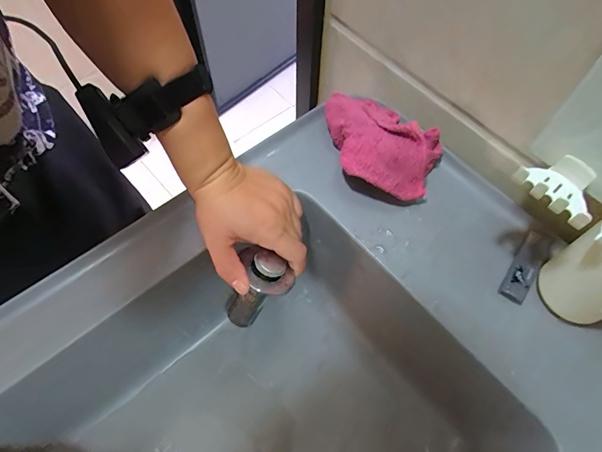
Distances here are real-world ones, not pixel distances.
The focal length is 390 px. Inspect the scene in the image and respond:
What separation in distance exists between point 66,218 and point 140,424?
9.46 inches

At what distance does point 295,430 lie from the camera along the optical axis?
1.413 feet

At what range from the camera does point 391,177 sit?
379 millimetres

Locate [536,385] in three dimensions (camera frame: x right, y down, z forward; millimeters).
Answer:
(192, 129, 311)

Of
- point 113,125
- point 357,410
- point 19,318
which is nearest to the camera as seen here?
point 113,125

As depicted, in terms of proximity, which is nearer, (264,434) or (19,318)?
(19,318)

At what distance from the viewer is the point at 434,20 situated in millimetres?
371

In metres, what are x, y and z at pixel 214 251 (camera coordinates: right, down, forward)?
(-0.076, 0.023, 0.351)

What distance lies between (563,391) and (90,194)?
0.533m

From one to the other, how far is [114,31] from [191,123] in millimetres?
83

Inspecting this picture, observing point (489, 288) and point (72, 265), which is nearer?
point (489, 288)

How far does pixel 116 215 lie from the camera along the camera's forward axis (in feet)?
1.758

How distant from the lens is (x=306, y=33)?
516 millimetres

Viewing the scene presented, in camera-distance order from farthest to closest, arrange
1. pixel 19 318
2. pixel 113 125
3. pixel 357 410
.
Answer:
pixel 357 410 → pixel 19 318 → pixel 113 125

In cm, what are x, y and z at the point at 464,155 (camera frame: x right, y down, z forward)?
(18.6, -8.0, 43.6)

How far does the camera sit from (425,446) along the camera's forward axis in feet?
1.289

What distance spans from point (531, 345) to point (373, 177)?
202mm

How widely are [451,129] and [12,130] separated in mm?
404

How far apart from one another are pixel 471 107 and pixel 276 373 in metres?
0.360

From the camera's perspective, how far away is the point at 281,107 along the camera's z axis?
1.641 metres

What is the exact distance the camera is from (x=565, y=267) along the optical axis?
0.307 meters

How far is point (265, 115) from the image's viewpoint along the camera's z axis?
67.36 inches
